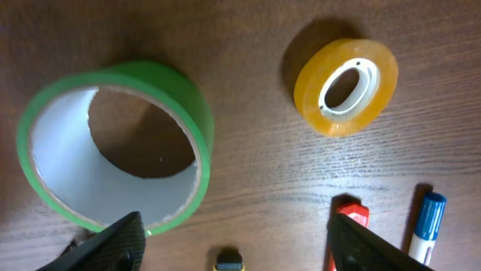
### how much do we translate the arm in the plane normal to the approach direction to target the yellow tape roll at column 363, row 56
Answer in inches.
2.7 in to the right and 2.2 in up, roughly.

### Can you confirm the jaws are lined up with the green tape roll at column 86, row 188 to within 2 in? (Y/N)
N

### How far are the gripper fingertips from the blue marker at column 428, row 223, in inches?
7.2 in in a straight line.

### How far must the jaws travel forward to reach the level of the yellow tape roll at column 363, row 56, in inches?
Roughly 2.7 in.

### Tell me how far into the scene the green tape roll at column 86, row 188 sits, measured from the camera. Answer in inches.
The green tape roll at column 86, row 188 sits about 5.5 in away.

